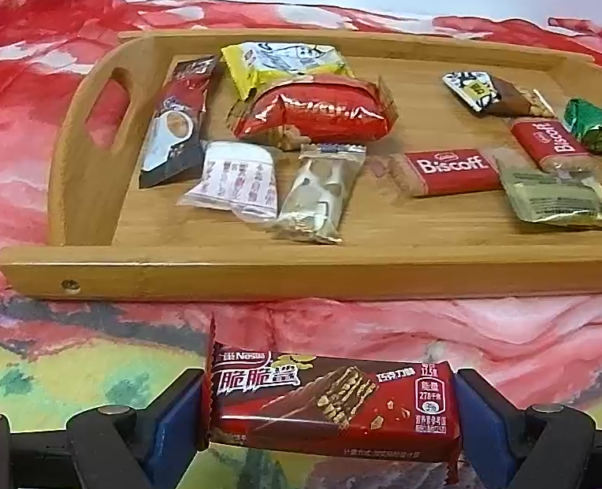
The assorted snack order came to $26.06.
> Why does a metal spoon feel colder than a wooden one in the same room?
Metal conducts heat away from your hand faster than wood does.
> Is the spot at pixel column 278, row 107 less than 0.2 meters away from where the picture was taken? Return a boolean.
false
> Compute the depth of the spot at pixel column 595, row 394 in camera coordinates.
approx. 0.215 meters
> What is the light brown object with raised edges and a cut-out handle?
It is a wooden serving tray.
> The spot at pixel column 521, row 16 and the spot at pixel column 437, row 405: which is further from the camera?
the spot at pixel column 521, row 16
> Which is at less depth: the red wafer bar at column 334, row 412 or the wooden tray at column 377, row 278?
the red wafer bar
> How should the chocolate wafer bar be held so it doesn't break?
Gently, without squeezing hard
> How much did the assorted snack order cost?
$26.06
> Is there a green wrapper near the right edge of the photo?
Yes, there is
